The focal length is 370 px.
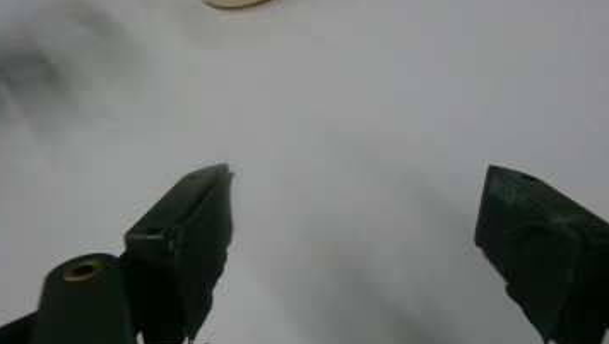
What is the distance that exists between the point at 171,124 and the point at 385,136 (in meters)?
0.148

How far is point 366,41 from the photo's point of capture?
0.273 metres

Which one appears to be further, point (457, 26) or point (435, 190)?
point (457, 26)

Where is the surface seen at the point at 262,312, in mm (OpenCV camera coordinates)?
(-20, 68, 182)

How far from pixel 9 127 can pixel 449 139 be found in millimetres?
325

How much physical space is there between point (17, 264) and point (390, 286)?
0.216m

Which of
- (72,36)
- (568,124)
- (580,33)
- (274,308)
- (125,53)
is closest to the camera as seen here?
(274,308)

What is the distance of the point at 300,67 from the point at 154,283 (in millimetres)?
224

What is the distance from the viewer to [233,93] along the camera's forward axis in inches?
10.60

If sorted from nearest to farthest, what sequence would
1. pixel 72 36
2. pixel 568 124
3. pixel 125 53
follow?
pixel 568 124 < pixel 125 53 < pixel 72 36

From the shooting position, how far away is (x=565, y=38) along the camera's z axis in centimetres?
23.9

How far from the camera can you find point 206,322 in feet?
0.604

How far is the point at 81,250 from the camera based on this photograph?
22.1 cm

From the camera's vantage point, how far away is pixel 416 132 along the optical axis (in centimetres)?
22.1

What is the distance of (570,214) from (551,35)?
229mm

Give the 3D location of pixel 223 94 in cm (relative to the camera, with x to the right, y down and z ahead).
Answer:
(-5.8, -5.6, 27.1)

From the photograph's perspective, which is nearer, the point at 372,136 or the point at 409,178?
the point at 409,178

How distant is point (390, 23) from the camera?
0.280 m

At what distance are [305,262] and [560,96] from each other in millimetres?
179

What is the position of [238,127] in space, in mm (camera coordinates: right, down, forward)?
(-44, -30, 250)

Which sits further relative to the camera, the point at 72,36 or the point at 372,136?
the point at 72,36

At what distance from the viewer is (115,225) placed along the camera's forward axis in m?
0.226

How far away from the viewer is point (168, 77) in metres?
0.293
